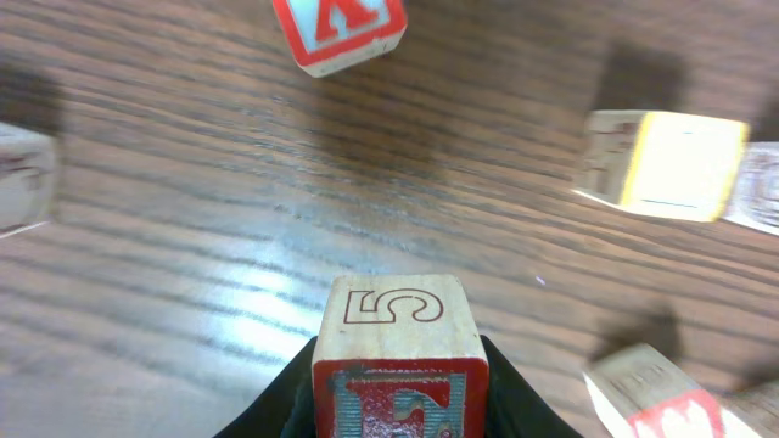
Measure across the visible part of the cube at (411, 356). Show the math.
Actual size ~ 3.0 cm
Opposite edges: (313, 356), (485, 356)
Size in the image = 485 - 313 = 172 px
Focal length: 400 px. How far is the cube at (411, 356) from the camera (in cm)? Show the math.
Depth = focal length * actual size / size in the image = 400 * 3.0 / 172 = 7.0 cm
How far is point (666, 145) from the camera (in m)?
0.110
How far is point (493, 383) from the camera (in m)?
0.070
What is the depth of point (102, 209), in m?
0.135
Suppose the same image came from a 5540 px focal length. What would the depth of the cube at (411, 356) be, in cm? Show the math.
Depth = focal length * actual size / size in the image = 5540 * 3.0 / 172 = 96.6 cm
